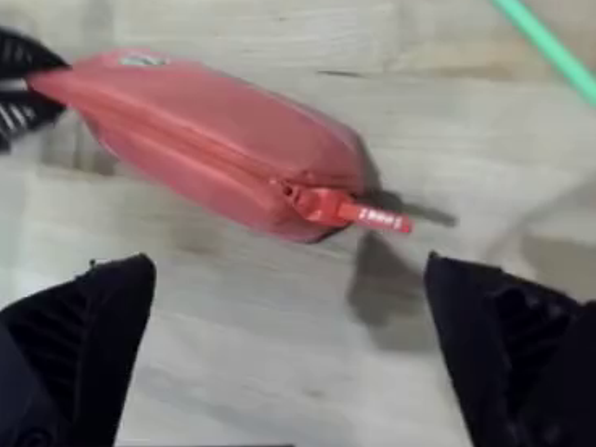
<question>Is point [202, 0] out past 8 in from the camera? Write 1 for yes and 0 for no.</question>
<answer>1</answer>
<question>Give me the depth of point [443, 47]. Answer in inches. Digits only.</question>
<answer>14.2</answer>
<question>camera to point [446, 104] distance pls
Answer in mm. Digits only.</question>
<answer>361</answer>
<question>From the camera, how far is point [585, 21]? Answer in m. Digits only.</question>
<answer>0.332</answer>
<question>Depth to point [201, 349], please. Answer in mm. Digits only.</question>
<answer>424</answer>
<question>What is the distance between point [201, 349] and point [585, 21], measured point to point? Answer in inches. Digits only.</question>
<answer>12.6</answer>
